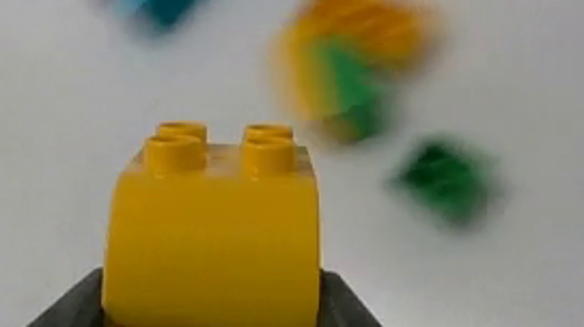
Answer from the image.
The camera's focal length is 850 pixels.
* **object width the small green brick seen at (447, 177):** 3.9 centimeters.
